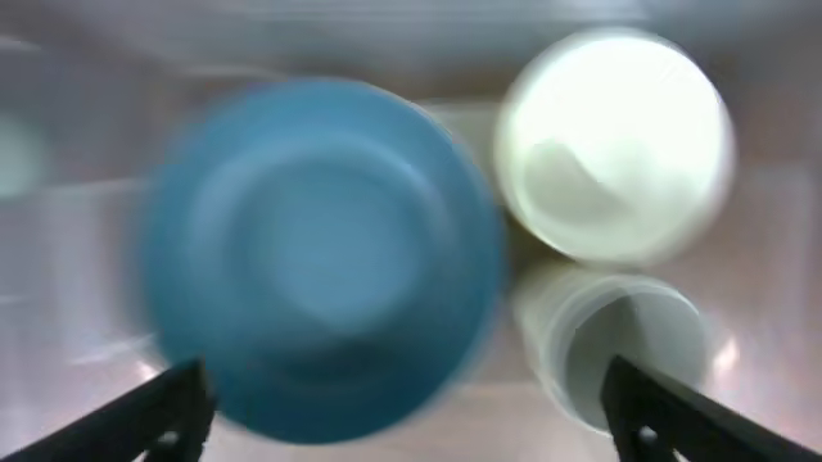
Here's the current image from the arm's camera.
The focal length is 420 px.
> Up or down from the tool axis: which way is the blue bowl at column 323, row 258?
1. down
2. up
1.
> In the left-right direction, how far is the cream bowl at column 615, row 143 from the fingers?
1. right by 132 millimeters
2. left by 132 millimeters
1.
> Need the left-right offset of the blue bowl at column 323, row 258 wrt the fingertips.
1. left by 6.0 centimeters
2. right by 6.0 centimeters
1.
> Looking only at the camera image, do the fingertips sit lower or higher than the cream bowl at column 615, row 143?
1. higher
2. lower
2.
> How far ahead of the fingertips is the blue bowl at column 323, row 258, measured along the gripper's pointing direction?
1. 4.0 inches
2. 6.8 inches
2.
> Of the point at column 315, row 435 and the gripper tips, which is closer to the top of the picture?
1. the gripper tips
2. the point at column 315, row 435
1.
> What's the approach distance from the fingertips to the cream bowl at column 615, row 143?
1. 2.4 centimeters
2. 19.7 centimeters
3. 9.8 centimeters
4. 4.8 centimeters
2.
